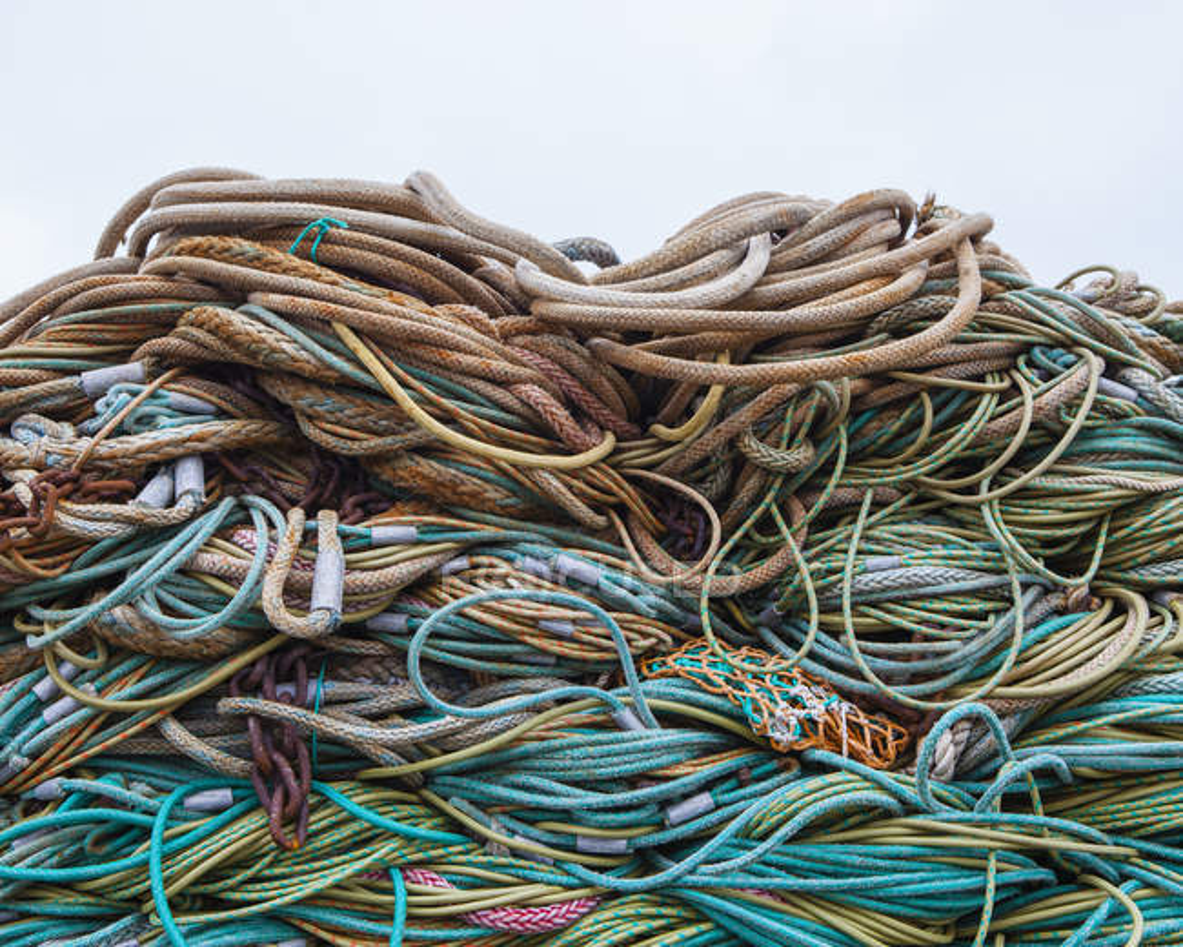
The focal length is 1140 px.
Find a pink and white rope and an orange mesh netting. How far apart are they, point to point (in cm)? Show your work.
Pink and white rope: at (512, 913), depth ≈ 185.1 cm
Orange mesh netting: at (783, 702), depth ≈ 197.2 cm
Difference in the image plane ≈ 56.0 cm
Depth difference = 197.2 - 185.1 = 12.1 cm
Straight-line distance = sqrt(difference in the image plane^2 + depth difference^2) = sqrt(56.0^2 + 12.1^2) = 57.3 cm
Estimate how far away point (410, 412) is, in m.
2.009
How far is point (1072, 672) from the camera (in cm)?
198.7
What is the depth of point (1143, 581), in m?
2.131
